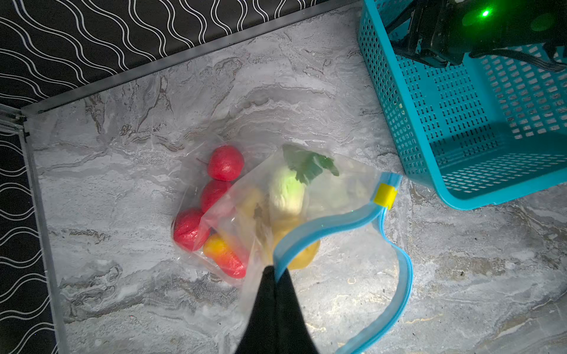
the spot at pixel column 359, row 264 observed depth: 33.5 centimeters
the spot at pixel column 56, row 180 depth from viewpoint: 35.6 centimeters
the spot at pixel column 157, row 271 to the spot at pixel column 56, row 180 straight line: 24.1 centimeters
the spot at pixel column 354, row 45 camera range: 38.9 centimeters
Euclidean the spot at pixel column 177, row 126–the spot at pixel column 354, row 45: 37.1 centimeters
